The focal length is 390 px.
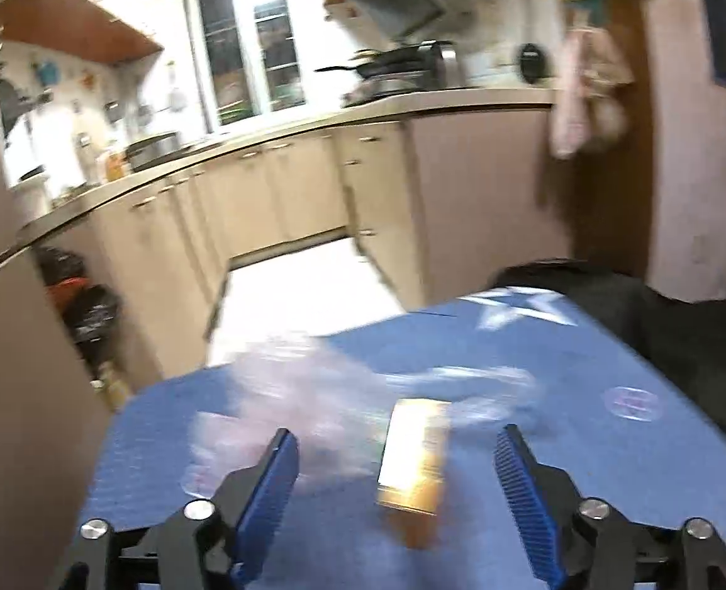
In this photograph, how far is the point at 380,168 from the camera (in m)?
1.185

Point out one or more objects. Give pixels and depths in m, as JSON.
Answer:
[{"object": "small cardboard box", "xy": [414, 456], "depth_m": 0.215}, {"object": "blue striped tablecloth", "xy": [522, 355], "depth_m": 0.357}]

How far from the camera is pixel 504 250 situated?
1052 mm

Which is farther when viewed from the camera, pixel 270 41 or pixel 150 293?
pixel 270 41

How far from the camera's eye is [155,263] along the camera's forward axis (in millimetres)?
1157

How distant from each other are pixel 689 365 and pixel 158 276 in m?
1.554

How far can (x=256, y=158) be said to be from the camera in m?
2.207

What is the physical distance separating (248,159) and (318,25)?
45.61 inches

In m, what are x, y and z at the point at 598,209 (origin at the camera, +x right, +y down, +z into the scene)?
(0.663, -0.260, 0.938)

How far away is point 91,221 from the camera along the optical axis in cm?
79.2

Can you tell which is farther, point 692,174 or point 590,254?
point 590,254

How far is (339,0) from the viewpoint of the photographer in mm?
2098

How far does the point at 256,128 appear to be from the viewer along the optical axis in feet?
8.291

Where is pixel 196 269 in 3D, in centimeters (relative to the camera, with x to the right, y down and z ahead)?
(-75.4, -12.7, 163.7)

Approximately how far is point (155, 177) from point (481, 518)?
152.8cm

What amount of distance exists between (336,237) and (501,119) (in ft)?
5.603

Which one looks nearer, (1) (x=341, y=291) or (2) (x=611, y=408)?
(2) (x=611, y=408)

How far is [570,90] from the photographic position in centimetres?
73.6
